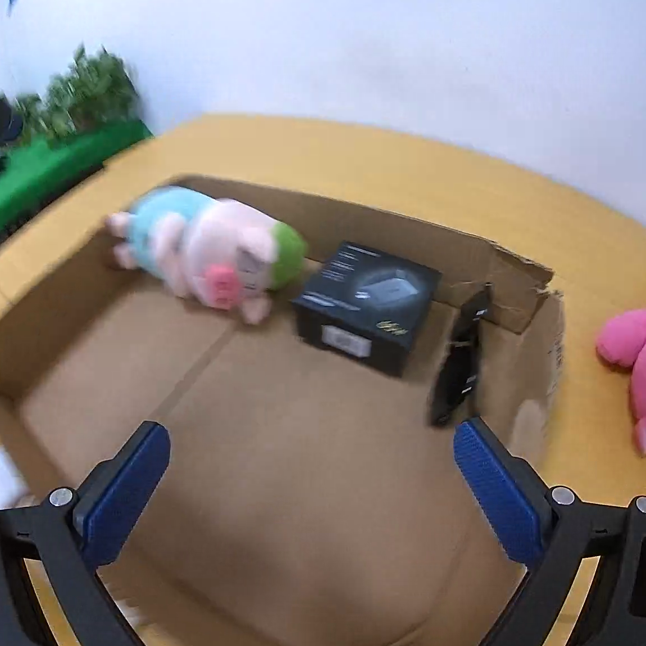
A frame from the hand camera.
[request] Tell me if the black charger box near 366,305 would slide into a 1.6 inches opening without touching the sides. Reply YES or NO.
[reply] NO
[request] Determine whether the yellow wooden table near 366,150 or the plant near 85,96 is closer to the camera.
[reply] the yellow wooden table
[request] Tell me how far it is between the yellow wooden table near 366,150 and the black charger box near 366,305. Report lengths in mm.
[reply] 470 millimeters
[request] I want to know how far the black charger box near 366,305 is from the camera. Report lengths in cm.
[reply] 26.2 centimeters
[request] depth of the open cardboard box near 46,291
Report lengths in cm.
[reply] 27.0 centimeters
